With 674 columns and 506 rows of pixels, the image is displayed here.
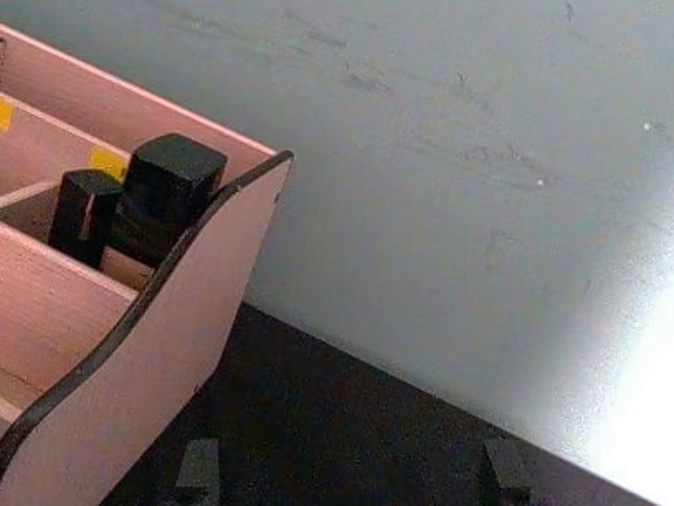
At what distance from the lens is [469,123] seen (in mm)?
380

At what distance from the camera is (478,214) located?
0.397 m

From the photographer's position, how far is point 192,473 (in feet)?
0.485

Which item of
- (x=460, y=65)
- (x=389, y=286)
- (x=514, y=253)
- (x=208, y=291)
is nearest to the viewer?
(x=208, y=291)

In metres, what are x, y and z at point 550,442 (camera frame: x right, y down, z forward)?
(0.142, 0.126, 0.435)

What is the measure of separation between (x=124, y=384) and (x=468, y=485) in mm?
220

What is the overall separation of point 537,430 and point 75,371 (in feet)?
1.085

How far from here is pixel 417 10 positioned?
36.6 centimetres

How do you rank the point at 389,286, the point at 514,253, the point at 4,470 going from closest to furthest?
the point at 4,470 < the point at 514,253 < the point at 389,286

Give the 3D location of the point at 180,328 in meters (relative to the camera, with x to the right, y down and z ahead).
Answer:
(-0.065, 0.031, 0.267)

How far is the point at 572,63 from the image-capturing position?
1.165 ft

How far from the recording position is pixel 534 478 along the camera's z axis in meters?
0.394

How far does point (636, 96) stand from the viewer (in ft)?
1.157

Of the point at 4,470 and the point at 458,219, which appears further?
the point at 458,219

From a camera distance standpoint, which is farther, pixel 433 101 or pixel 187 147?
pixel 433 101

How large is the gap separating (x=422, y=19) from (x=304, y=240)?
15.6cm

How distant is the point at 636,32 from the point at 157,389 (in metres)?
0.298

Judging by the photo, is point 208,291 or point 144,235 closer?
point 144,235

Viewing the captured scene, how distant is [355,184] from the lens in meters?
0.410

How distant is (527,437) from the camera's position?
43.8 centimetres

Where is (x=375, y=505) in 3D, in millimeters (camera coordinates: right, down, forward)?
(20, 128, 330)

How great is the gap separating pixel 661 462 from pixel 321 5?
355 mm

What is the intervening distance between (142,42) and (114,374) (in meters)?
0.269
